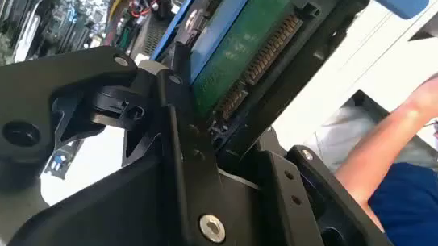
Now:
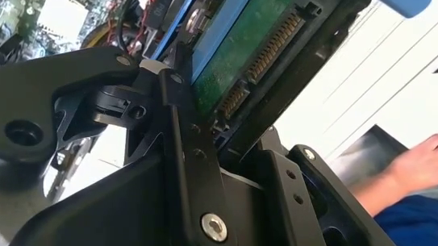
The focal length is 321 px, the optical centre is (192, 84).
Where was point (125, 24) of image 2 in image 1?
out of view
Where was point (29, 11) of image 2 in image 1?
out of view
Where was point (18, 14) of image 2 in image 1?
out of view
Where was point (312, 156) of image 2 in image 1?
on the gripper
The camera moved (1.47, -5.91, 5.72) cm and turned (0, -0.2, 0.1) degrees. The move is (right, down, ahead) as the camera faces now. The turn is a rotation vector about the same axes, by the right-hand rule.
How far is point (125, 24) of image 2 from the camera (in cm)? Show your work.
Match in image 1: out of view, so can't triangulate
Depth ≈ 31.5 cm
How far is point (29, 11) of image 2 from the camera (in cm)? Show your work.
Match in image 1: out of view, so can't triangulate
Depth ≈ 35.5 cm
